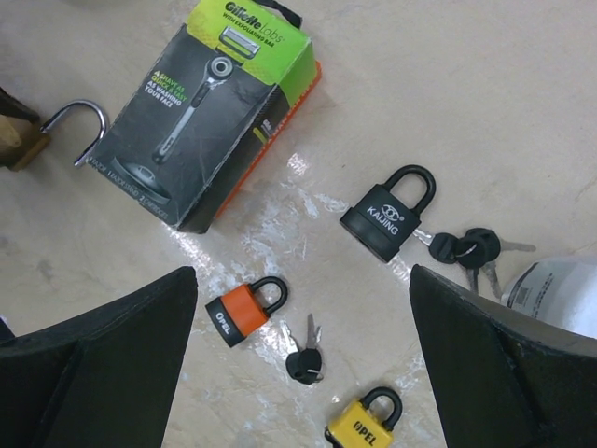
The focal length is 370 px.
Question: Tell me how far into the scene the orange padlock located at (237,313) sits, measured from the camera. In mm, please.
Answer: 330 mm.

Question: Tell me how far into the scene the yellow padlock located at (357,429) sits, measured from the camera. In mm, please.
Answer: 309 mm.

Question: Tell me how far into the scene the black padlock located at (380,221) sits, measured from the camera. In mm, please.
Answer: 317 mm.

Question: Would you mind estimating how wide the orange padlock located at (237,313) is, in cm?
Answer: 4.0 cm.

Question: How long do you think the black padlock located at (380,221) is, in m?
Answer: 0.090 m.

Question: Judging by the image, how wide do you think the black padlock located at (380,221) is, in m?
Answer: 0.051 m.

